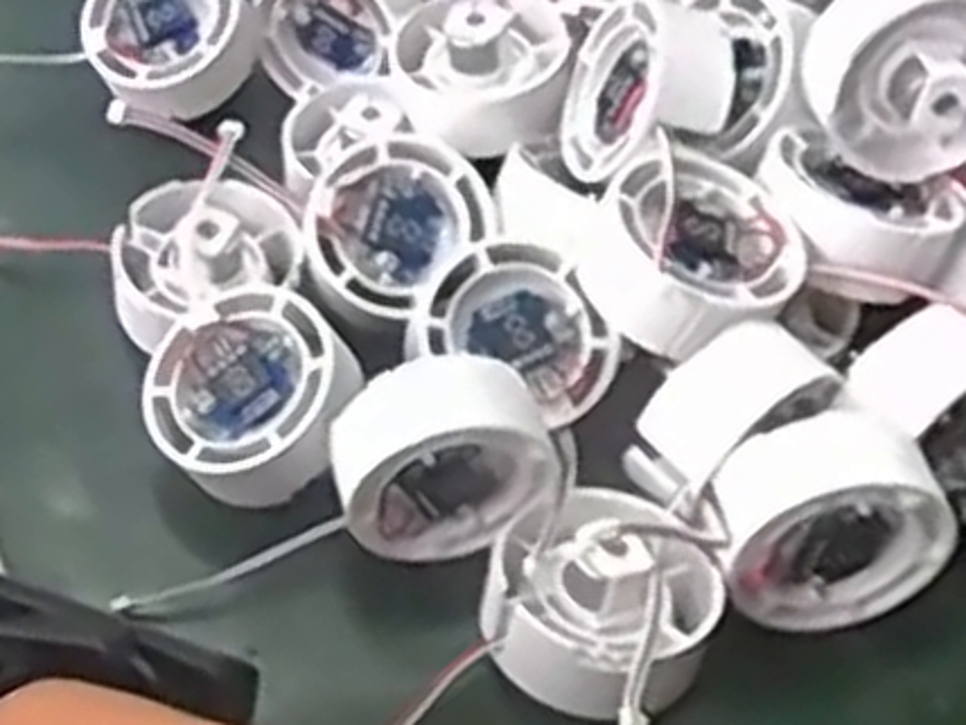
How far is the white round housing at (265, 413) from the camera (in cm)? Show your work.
Edge pixels: (321, 312), (178, 470)
Physical size ≈ 5.7 cm
Apparent size = √((321 − 178)² + (470 − 312)²) = 213 px
Focal length ≈ 1560 px
Distance from the camera = focal length × physical size / apparent size = 1560 × 5.7 / 213 = 41.7 cm
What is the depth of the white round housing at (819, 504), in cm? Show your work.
Edge pixels: (725, 581), (945, 491)
Physical size ≈ 5.8 cm
Apparent size = √((945 − 725)² + (581 − 491)²) = 238 px
Distance from the camera = focal length × physical size / apparent size = 1560 × 5.8 / 238 = 38.0 cm
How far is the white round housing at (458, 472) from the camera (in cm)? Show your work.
Edge pixels: (329, 463), (559, 463)
Physical size ≈ 5.8 cm
Apparent size = 559 − 329 = 230 px
Distance from the camera = focal length × physical size / apparent size = 1560 × 5.8 / 230 = 39.3 cm
